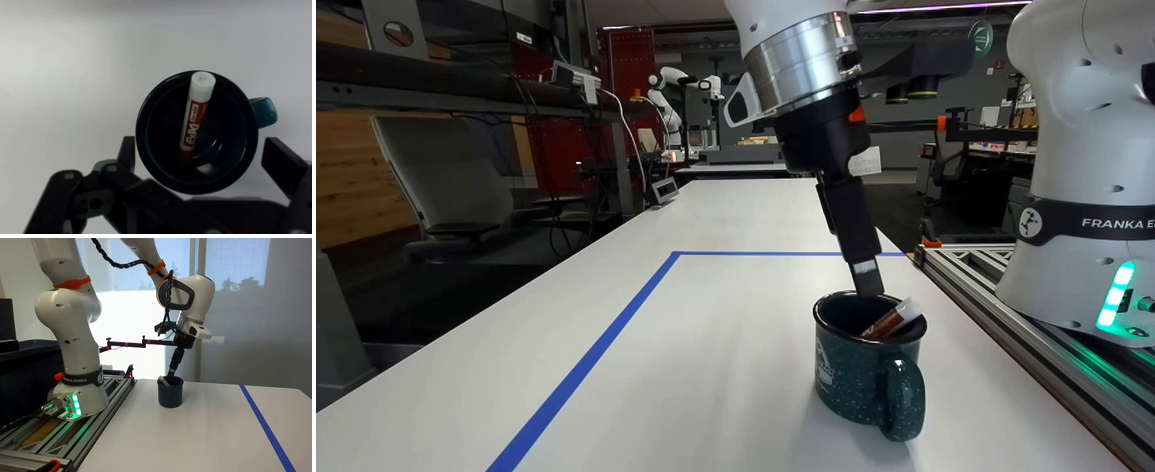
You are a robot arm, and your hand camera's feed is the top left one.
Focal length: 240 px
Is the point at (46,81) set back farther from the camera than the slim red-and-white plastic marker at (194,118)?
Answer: yes
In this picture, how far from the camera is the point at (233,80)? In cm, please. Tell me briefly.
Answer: About 28.6 cm from the camera.
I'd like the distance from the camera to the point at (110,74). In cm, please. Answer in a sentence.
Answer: I'd say 28.9 cm.
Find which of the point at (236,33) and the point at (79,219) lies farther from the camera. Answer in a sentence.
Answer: That would be the point at (236,33).
